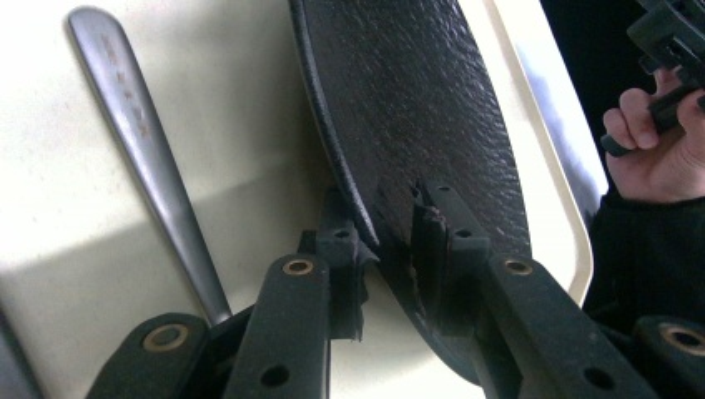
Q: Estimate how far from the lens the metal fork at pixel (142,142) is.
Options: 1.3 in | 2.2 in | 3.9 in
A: 3.9 in
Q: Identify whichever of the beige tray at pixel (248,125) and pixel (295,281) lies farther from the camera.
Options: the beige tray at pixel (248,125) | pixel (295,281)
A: the beige tray at pixel (248,125)
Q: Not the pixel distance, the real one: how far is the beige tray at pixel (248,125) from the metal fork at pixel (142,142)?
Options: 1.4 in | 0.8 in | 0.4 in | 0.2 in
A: 1.4 in
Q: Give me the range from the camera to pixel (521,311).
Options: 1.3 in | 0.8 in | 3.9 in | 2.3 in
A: 2.3 in
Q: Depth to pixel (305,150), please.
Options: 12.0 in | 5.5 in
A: 5.5 in
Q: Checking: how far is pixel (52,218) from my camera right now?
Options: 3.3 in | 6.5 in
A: 3.3 in
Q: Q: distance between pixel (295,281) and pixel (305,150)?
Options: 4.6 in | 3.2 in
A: 3.2 in
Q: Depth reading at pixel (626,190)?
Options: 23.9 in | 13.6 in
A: 13.6 in
